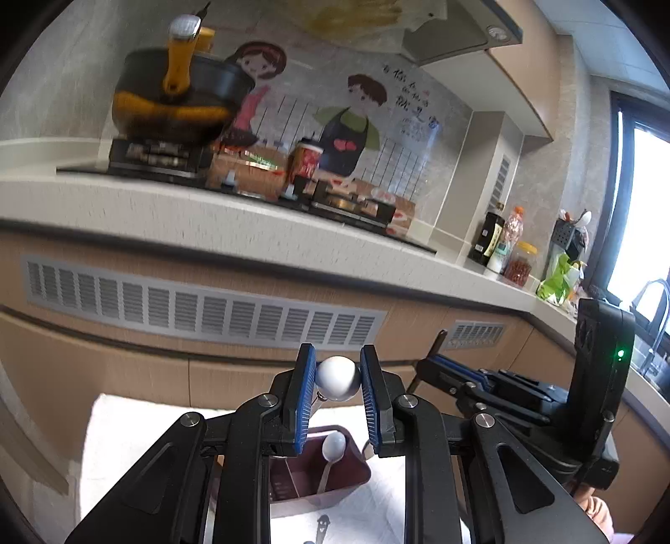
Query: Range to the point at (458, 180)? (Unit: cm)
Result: It's 98.5 centimeters away.
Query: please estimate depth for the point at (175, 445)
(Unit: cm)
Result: I'd say 5.1 centimeters.
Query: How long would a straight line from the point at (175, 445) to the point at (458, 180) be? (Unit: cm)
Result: 121.3 centimeters or so.
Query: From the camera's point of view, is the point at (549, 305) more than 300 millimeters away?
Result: yep
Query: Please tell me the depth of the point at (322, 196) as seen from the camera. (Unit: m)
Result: The depth is 0.510 meters.
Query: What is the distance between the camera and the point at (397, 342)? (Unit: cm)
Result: 45.5 centimeters from the camera.
